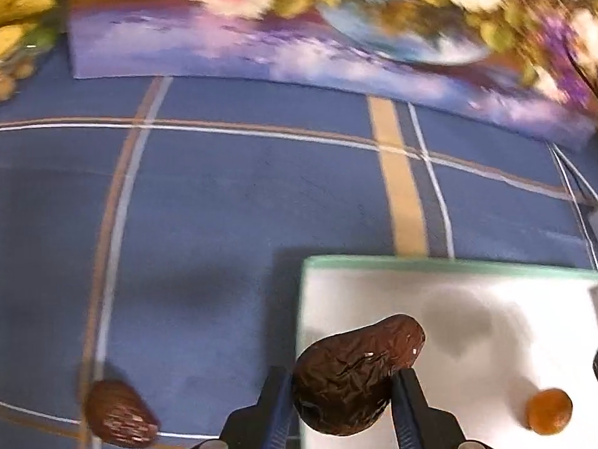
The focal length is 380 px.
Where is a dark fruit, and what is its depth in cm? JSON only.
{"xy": [343, 373], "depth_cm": 11.5}
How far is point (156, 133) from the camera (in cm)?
26.3
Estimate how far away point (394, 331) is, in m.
0.131
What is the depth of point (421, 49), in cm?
30.4
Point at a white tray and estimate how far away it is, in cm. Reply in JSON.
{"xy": [509, 331], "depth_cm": 27.1}
